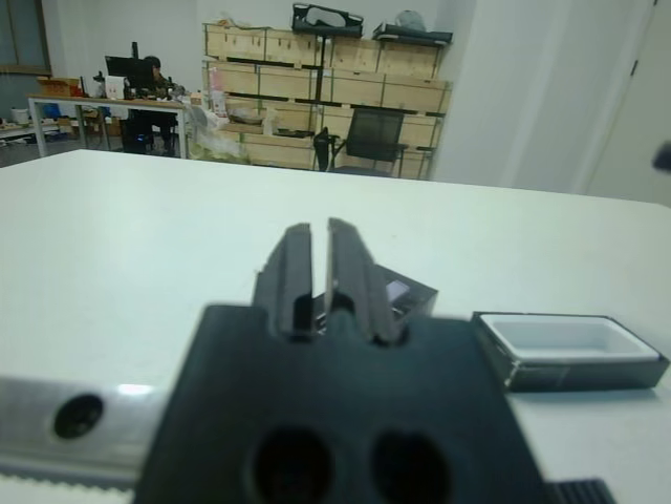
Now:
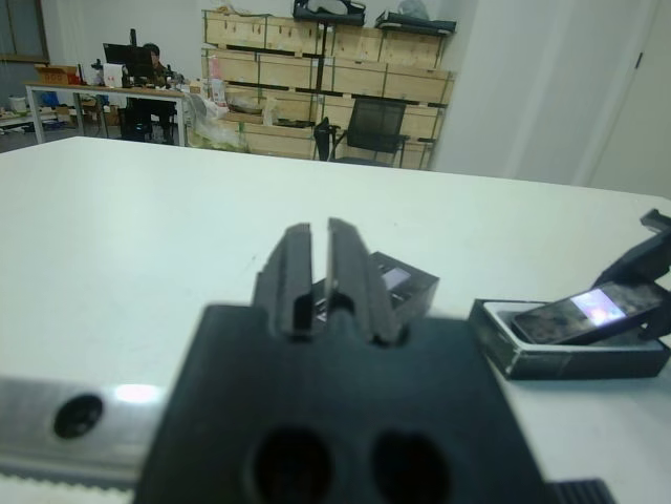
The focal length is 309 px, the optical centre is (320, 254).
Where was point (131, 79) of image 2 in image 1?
[133, 91]
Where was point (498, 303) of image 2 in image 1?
[496, 316]
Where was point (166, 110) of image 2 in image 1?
[167, 121]
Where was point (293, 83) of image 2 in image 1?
[292, 94]
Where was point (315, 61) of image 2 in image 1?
[314, 72]
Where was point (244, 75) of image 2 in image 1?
[245, 86]
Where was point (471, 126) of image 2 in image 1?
[469, 135]
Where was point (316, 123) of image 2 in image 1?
[315, 133]
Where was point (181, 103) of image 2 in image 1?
[182, 114]
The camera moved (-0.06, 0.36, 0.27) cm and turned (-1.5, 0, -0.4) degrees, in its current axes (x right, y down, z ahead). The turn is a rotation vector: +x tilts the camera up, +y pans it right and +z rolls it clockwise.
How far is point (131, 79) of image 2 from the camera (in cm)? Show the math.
Same point in image 1: (133, 91)
Lens distortion: small
Without the rotation = (133, 91) rotated by (1.5, 0, 0.4) degrees = (131, 79)
Parallax in x = 131 − 131 = 0 px, too small to triangulate
Depth ≈ 295.1 cm
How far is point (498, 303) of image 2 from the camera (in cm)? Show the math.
Same point in image 1: (496, 316)
Lens distortion: small
Without the rotation = (496, 316) rotated by (1.5, 0, 0.4) degrees = (495, 309)
Parallax in y = 309 − 303 = 6 px, too small to triangulate
Depth ≈ 20.9 cm
